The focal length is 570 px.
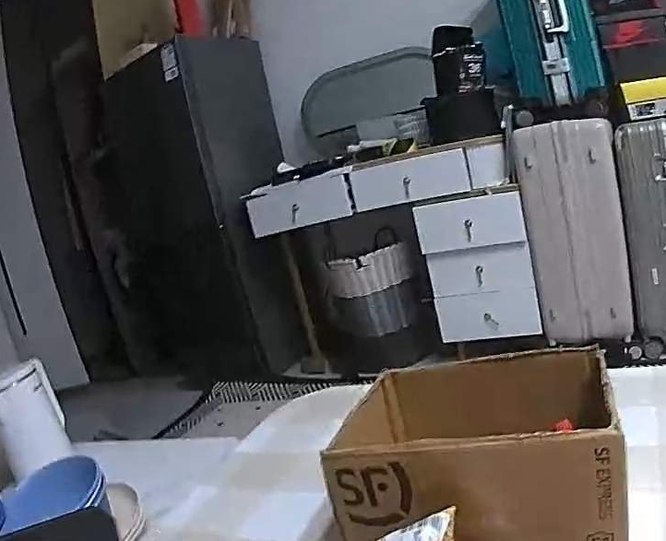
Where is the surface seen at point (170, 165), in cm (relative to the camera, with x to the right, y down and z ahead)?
(-72.2, -48.4, 242.2)

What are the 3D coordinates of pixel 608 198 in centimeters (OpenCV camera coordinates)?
(85.1, -26.0, 164.7)

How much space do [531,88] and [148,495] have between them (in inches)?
63.21

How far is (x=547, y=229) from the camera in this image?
177.8cm

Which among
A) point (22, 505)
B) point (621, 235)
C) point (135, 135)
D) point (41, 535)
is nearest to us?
point (41, 535)

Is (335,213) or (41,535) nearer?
(41,535)

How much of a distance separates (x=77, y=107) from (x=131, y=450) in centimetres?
231.0

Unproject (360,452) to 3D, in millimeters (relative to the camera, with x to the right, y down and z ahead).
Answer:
(17, 125, 376)

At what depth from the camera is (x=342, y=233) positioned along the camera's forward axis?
2.321 meters

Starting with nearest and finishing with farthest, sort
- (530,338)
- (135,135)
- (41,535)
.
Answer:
(41,535), (530,338), (135,135)

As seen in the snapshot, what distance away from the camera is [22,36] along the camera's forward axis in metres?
2.895

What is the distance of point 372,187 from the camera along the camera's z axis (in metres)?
2.024

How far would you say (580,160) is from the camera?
1.654 metres

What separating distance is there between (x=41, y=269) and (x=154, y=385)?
1.140 metres

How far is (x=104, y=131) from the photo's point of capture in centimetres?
265.9

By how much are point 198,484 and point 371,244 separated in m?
1.690

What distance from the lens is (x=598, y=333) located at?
1.788 meters

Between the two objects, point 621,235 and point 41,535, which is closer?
point 41,535

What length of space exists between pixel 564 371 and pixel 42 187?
330.8 centimetres

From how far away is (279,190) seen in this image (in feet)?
7.219

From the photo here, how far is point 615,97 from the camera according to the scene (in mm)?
1650

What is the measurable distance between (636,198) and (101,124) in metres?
2.418
